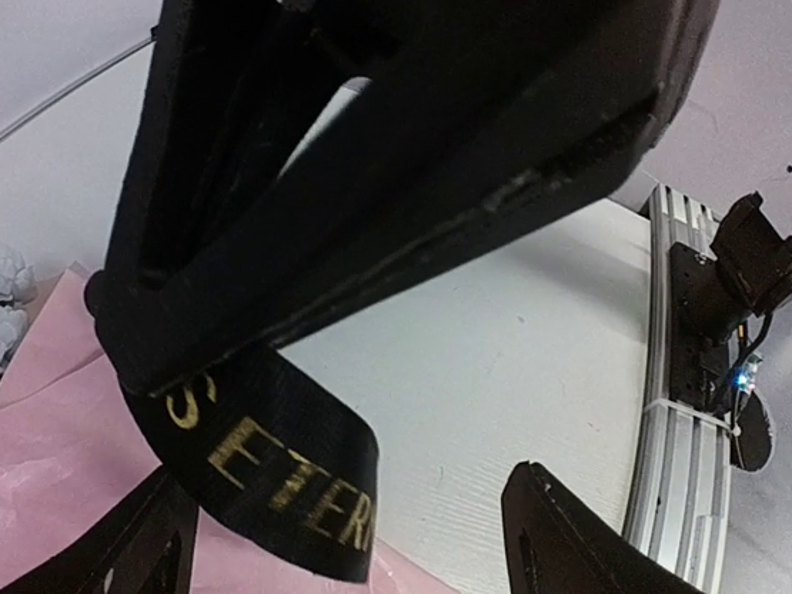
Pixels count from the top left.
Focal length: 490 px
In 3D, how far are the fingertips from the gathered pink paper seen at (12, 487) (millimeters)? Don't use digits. Two hundred twenty-eight millimetres.
